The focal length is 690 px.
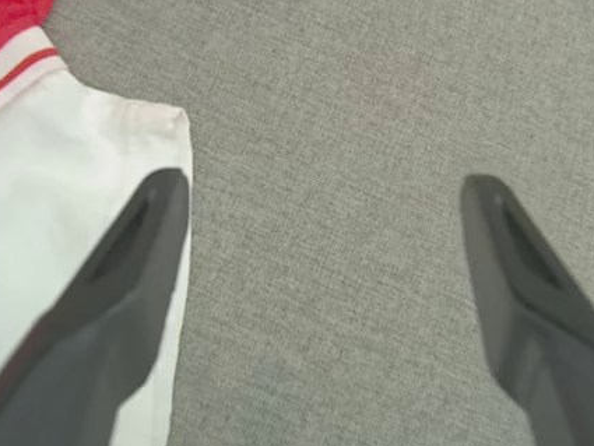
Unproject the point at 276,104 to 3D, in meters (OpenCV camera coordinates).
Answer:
(-0.007, -0.042, 0.242)

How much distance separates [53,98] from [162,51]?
0.04m

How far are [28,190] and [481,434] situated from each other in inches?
6.26

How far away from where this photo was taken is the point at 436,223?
0.797ft

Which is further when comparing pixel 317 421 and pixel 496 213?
pixel 317 421

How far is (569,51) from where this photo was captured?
282 millimetres

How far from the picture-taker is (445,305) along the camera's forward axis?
23.5cm

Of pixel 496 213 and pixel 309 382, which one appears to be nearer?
pixel 496 213

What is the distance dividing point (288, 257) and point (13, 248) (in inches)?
3.30

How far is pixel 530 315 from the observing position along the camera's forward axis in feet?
0.28

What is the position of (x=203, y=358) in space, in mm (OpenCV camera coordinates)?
(-28, 40, 215)

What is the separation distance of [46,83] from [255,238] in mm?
83

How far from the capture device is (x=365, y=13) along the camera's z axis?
0.26 meters

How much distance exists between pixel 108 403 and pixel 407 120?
0.19 meters

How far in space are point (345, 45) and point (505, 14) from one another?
7.6cm

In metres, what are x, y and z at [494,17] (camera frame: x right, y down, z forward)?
(0.083, -0.086, 0.279)

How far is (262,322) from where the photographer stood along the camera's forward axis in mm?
221

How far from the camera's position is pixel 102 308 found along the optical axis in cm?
8.1

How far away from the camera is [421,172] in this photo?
247 millimetres

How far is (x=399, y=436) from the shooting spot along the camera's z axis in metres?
0.22
